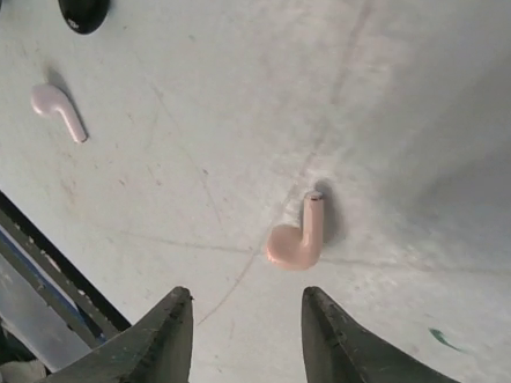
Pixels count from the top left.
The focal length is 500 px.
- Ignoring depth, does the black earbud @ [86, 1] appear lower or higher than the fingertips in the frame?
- Higher
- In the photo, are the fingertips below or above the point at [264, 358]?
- Above
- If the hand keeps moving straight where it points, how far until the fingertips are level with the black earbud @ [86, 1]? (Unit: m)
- Approximately 0.081 meters
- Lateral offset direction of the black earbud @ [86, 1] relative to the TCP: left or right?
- Left
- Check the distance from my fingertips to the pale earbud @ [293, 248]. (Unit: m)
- Approximately 0.032 meters
